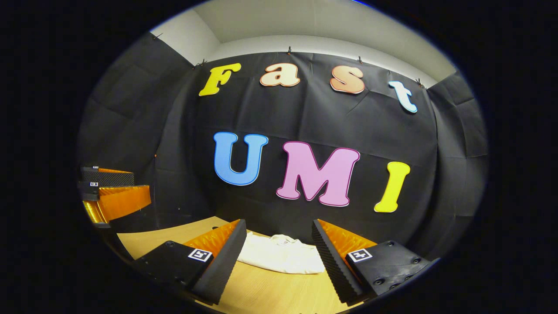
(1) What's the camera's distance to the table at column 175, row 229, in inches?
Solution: The table at column 175, row 229 sits about 19.6 inches away.
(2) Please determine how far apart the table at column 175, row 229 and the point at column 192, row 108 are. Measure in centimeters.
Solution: roughly 89.7 centimeters
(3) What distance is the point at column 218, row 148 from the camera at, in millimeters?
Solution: 737 millimeters.
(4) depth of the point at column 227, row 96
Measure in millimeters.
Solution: Looks like 758 millimeters.
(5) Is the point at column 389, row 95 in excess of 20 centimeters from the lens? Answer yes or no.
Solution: yes
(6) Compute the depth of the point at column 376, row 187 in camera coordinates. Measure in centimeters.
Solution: 55.1 centimeters or so.
